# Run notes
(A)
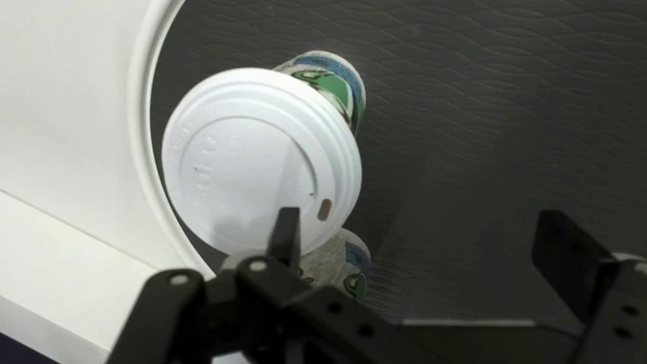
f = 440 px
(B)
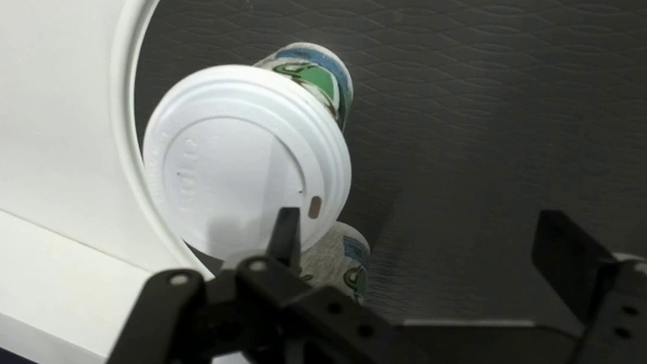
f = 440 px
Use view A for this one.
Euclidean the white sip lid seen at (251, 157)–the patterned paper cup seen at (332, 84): 3.2 in.
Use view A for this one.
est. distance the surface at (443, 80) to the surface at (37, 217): 19.5 in.
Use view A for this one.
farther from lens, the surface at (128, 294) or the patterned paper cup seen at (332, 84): The surface at (128, 294).
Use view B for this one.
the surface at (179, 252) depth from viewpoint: 17.0 in.
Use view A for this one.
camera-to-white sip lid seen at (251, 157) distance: 7.1 in.
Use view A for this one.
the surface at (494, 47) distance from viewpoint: 9.5 in.
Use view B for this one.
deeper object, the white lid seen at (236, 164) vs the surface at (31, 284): The surface at (31, 284).
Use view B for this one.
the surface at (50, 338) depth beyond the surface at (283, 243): 12.7 in.
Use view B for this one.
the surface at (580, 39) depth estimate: 8.8 in.
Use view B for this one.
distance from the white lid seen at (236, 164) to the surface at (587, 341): 5.2 in.
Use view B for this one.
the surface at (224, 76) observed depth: 6.6 in.
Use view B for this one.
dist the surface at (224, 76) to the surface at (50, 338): 16.5 in.
